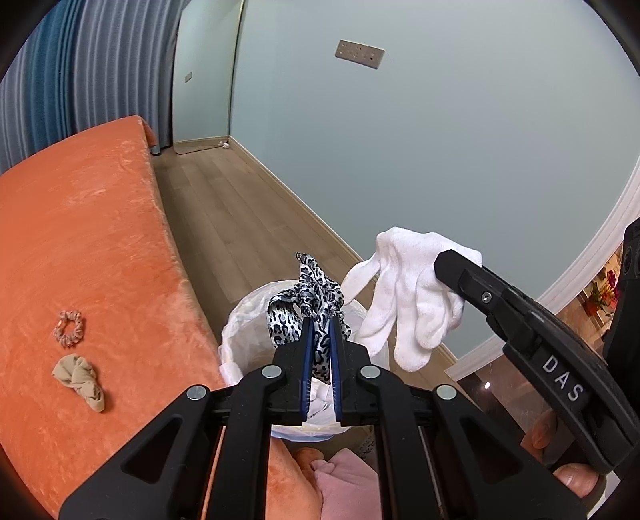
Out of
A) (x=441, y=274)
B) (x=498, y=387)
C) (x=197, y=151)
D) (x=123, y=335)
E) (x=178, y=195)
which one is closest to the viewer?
(x=441, y=274)

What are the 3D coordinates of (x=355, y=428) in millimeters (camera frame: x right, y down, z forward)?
(115, 566, 684)

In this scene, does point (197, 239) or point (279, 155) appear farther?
point (279, 155)

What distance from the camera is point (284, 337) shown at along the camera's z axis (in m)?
0.121

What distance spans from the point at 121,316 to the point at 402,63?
1.056 m

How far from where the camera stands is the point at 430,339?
0.425 feet

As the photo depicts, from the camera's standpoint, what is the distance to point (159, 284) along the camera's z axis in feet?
1.189

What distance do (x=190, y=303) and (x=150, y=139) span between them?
125.6cm

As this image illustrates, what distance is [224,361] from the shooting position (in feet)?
0.926

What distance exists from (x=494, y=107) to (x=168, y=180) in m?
1.690

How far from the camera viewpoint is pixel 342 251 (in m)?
1.206

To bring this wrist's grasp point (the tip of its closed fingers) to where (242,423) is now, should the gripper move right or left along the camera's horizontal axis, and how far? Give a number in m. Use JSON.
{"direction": "left", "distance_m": 0.021}

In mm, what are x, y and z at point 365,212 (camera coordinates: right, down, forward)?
(191, -206, 1038)

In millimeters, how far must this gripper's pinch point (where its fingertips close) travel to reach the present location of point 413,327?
61

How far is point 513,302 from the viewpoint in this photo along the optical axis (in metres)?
0.074

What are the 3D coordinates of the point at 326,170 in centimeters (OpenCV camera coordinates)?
(2.4, -42.6, 111.9)

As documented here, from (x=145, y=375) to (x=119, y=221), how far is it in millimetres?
365

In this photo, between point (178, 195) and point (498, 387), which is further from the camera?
point (178, 195)

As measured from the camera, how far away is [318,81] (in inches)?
36.69

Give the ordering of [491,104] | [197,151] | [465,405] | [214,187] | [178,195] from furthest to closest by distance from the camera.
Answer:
[197,151] > [214,187] > [178,195] > [491,104] > [465,405]

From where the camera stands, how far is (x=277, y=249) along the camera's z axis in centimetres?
114.9

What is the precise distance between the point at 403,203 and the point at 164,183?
4.500 ft

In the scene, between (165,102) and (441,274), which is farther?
(165,102)

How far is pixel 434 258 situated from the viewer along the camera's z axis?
0.438 feet

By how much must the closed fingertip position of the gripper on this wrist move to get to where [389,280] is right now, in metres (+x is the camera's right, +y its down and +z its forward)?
(0.046, -0.021, 0.029)

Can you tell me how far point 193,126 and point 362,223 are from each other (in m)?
1.540

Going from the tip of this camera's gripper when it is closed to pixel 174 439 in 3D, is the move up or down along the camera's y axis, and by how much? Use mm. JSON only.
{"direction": "down", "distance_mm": 18}
